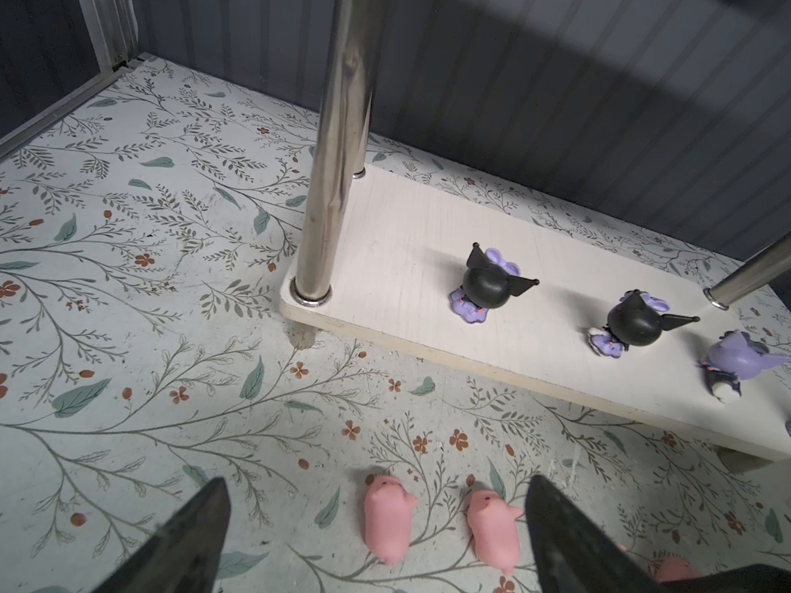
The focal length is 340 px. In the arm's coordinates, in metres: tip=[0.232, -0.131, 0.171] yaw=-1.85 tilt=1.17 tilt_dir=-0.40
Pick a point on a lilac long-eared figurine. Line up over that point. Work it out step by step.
Lilac long-eared figurine: pixel (738, 357)
Where the gripper would land: (303, 557)
Gap right in the image ~ 0.350 m
Gap up in the image ~ 0.132 m
Image right, in the arm's axes = (cos(yaw), sin(yaw)) = (cos(-1.85), sin(-1.85)) = (-0.276, -0.961)
Image up, in the arm's axes = (-sin(yaw), cos(yaw)) = (0.961, -0.276)
Move = gap right * image right + gap up * image up = 0.350 * (-0.276, -0.961) + 0.132 * (0.961, -0.276) = (0.030, -0.373) m
New position = tip + move = (0.232, -0.131) + (0.030, -0.373) = (0.262, -0.504) m
Length of the move = sqrt(0.030**2 + (-0.373)**2) = 0.374 m
Lined up to begin with (within 0.02 m)? 0.374 >= 0.02, so no
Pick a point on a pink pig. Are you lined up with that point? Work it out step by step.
Pink pig: pixel (388, 504)
Where the gripper would land: (303, 557)
Gap right in the image ~ 0.048 m
Gap up in the image ~ 0.025 m
Image right, in the arm's axes = (cos(yaw), sin(yaw)) = (cos(-1.85), sin(-1.85)) = (-0.276, -0.961)
Image up, in the arm's axes = (-sin(yaw), cos(yaw)) = (0.961, -0.276)
Move = gap right * image right + gap up * image up = 0.048 * (-0.276, -0.961) + 0.025 * (0.961, -0.276) = (0.011, -0.053) m
New position = tip + move = (0.232, -0.131) + (0.011, -0.053) = (0.243, -0.184) m
Length of the move = sqrt(0.011**2 + (-0.053)**2) = 0.054 m
Lined up (within 0.02 m)? 0.054 >= 0.02, so no
